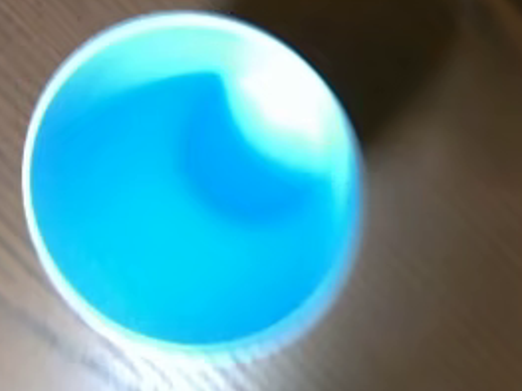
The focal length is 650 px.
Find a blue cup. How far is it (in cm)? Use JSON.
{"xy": [191, 167], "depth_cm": 21.9}
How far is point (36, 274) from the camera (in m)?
0.24
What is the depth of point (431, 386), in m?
0.24
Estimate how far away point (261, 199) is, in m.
0.22
